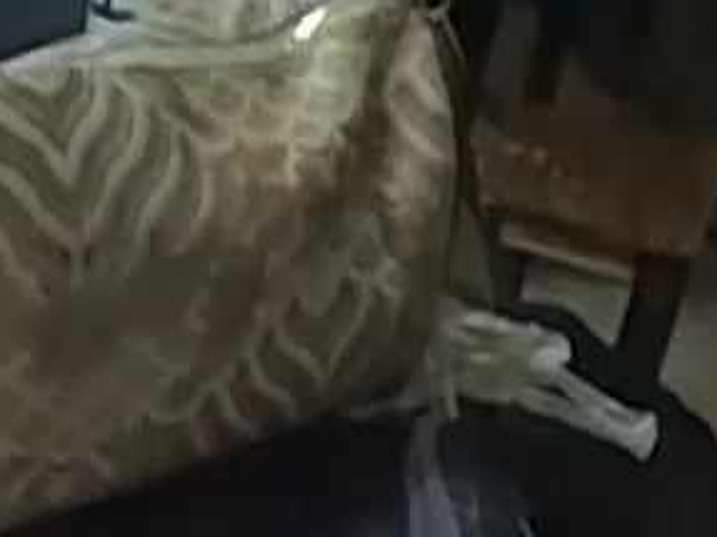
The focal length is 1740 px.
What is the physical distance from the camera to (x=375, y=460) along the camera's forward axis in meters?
0.55

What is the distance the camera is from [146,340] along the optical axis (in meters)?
0.47

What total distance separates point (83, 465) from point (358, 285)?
0.361 ft

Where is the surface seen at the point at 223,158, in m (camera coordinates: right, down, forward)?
(-0.038, -0.031, 0.486)

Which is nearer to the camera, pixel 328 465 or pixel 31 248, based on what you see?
pixel 31 248

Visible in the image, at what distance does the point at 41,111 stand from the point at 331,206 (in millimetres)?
107

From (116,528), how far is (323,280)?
9.9 centimetres

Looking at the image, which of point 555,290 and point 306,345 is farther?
point 555,290

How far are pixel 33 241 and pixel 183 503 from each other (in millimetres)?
97

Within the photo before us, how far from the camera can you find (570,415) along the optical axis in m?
0.61

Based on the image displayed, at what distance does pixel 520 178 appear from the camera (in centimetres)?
190.0

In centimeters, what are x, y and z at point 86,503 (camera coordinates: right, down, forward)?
(-7.4, 6.4, 47.1)

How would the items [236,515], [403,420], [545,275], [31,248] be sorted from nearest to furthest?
[31,248] < [236,515] < [403,420] < [545,275]

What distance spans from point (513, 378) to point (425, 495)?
0.242ft

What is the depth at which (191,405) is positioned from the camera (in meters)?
0.49

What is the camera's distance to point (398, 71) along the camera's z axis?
1.793 ft

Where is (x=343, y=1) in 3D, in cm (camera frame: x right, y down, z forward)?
(-0.5, -8.3, 54.7)

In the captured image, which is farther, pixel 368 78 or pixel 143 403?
pixel 368 78

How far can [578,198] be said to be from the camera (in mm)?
1997

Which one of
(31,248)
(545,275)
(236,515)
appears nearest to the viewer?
(31,248)

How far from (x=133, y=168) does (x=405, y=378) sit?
0.14m

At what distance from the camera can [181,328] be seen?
1.557 ft

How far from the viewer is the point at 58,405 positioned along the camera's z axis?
1.491ft
